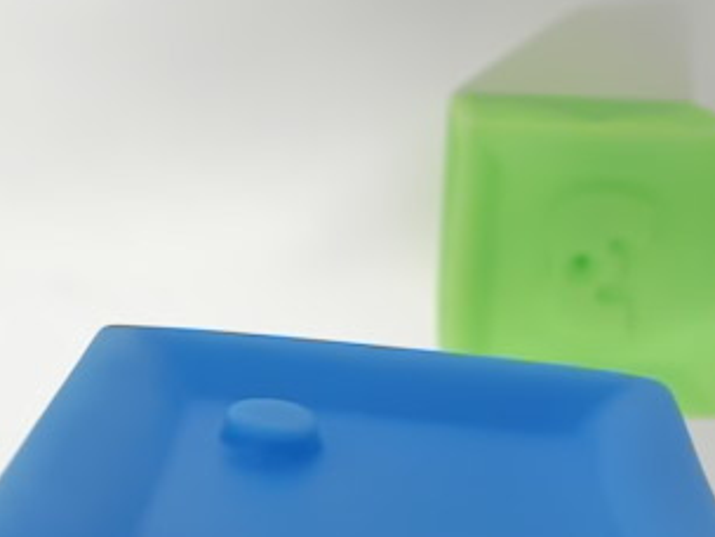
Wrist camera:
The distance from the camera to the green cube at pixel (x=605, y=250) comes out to 22.0 centimetres.
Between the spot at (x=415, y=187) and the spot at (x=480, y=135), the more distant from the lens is the spot at (x=415, y=187).
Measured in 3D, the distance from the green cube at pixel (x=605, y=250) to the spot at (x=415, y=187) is 6.1 centimetres.
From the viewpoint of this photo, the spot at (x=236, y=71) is 26.4 centimetres away.
